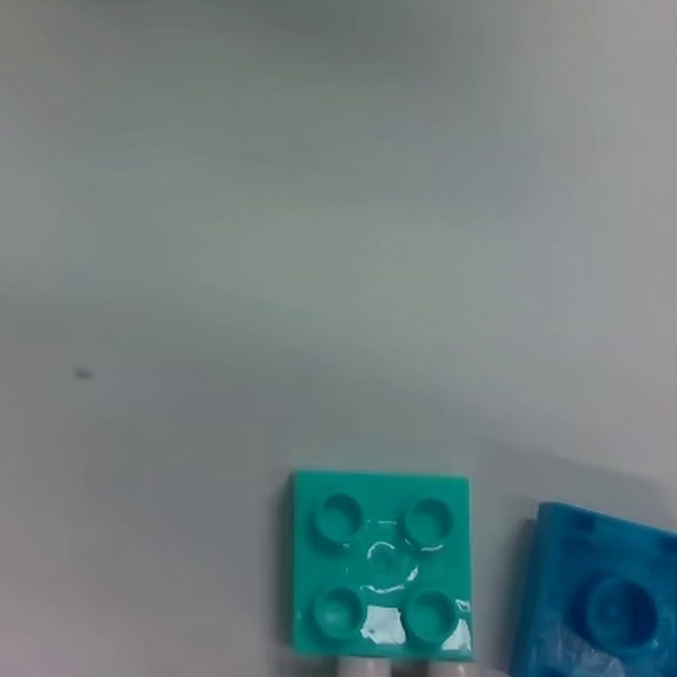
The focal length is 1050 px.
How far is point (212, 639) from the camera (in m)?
0.191
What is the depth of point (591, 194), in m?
0.210
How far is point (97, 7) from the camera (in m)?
0.221
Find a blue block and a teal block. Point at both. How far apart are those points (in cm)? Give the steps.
Blue block: pixel (618, 610), depth: about 18.4 cm
Teal block: pixel (380, 563), depth: about 18.4 cm
Offset across the image: about 4.2 cm
Depth offset = 18.4 - 18.4 = 0.0 cm
Total distance = sqrt(offset across the image^2 + depth offset^2) = sqrt(4.2^2 + 0.0^2) = 4.2 cm
